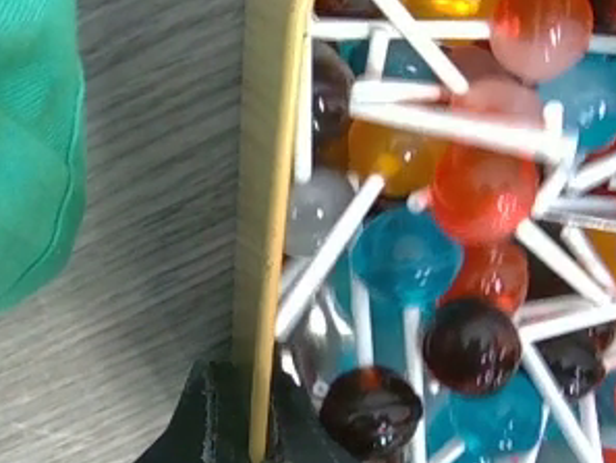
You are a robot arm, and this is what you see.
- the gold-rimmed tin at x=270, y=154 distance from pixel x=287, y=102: 1.0 cm
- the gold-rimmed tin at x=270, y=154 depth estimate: 11.4 cm
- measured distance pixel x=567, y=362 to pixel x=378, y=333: 3.4 cm
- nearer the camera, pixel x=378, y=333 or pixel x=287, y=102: Pixel x=287, y=102
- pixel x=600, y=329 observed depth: 14.6 cm
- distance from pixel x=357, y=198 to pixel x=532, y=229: 2.9 cm
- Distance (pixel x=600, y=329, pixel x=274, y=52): 7.8 cm
